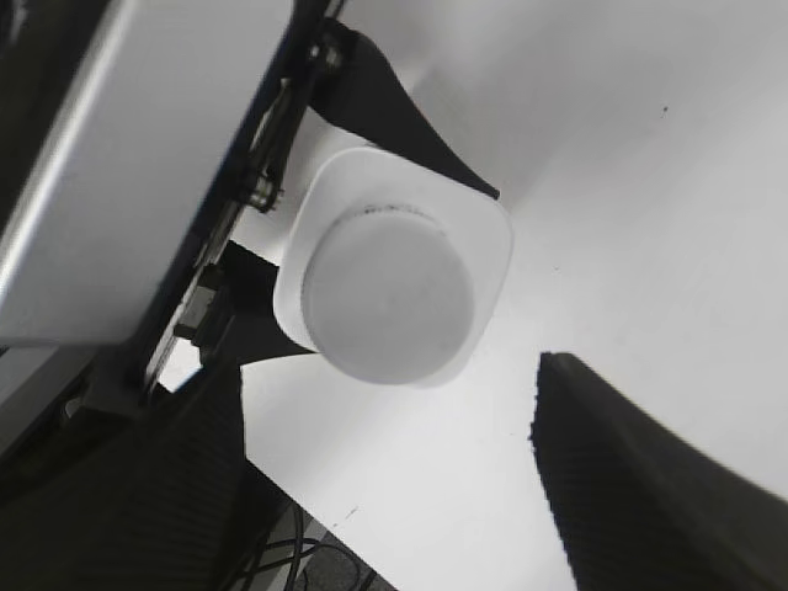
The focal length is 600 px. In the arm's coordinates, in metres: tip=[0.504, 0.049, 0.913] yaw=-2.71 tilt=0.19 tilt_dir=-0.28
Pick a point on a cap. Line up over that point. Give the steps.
Cap: pixel (387, 296)
Spot straight below the gripper: (402, 352)
Offset right in the image ≈ -0.004 m
Offset up in the image ≈ 0.014 m
Image right, in the arm's axes = (cos(yaw), sin(yaw)) = (cos(-2.71), sin(-2.71)) = (-0.908, -0.418)
Image up, in the arm's axes = (-sin(yaw), cos(yaw)) = (0.418, -0.908)
Move = offset right × image right + offset up × image up = -0.004 × (-0.908, -0.418) + 0.014 × (0.418, -0.908) = (0.009, -0.011) m
New position = tip + move = (0.504, 0.049) + (0.009, -0.011) = (0.513, 0.038) m
Distance to move = √(0.009² + (-0.011)²) = 0.014 m
Lined up to begin with (within 0.02 m)? 0.014 < 0.02, so yes
